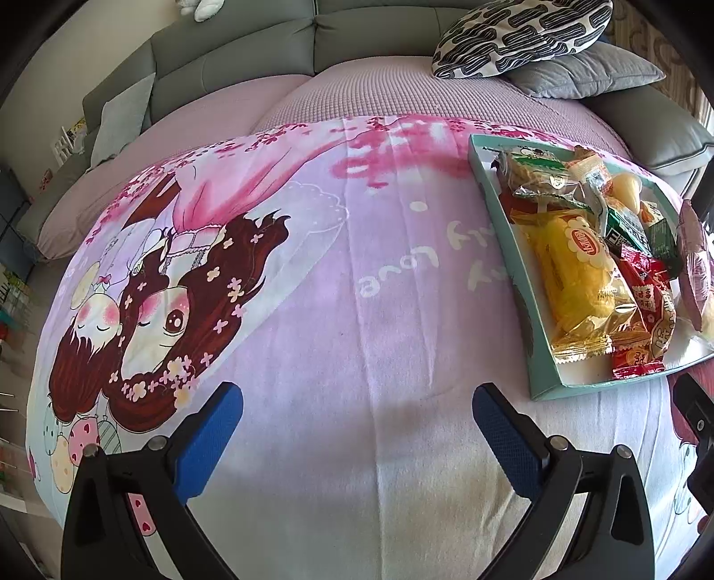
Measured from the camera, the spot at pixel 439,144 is 0.240 meters away.
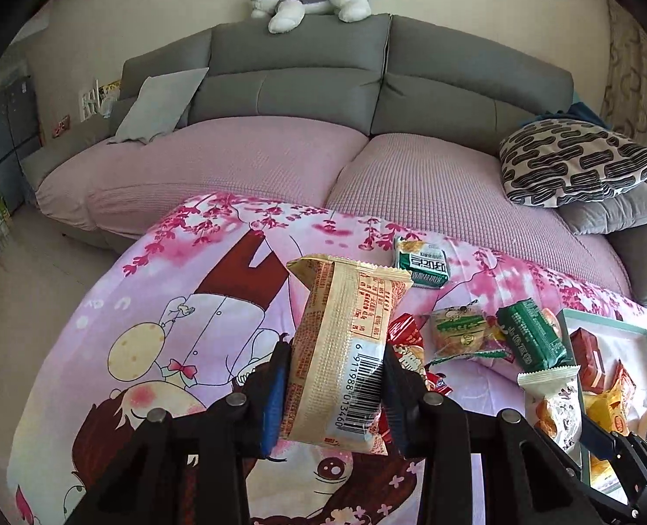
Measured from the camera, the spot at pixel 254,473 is 0.144 meters away.
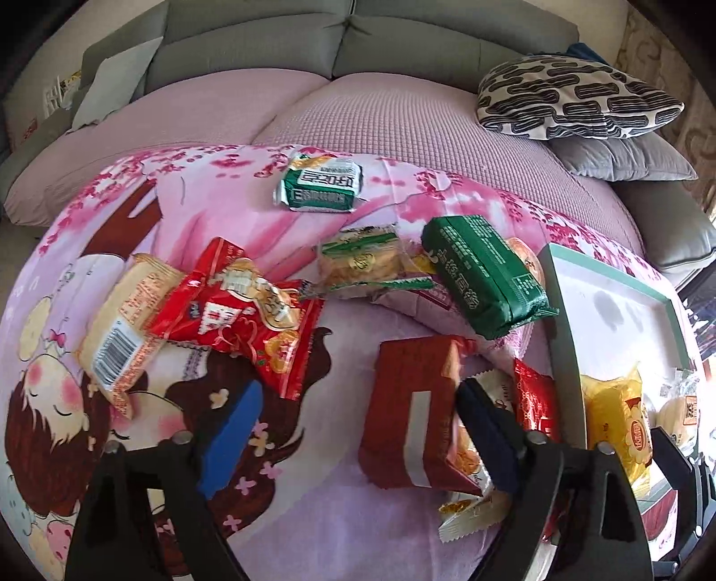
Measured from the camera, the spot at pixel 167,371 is 0.135 meters away.
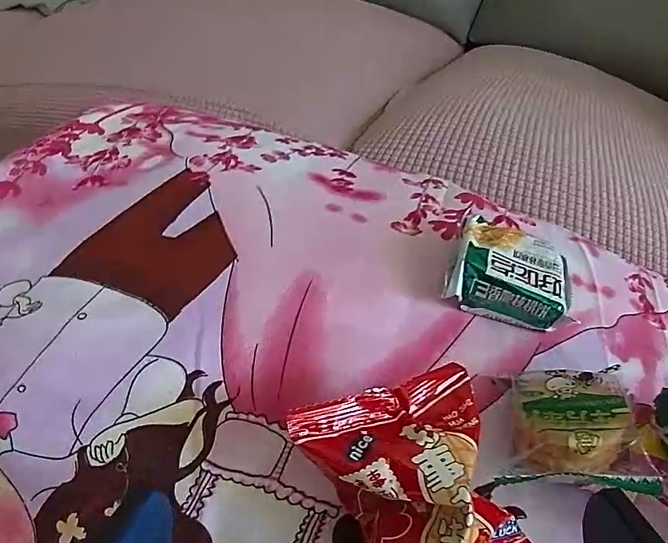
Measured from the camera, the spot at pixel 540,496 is 0.173 meters away.
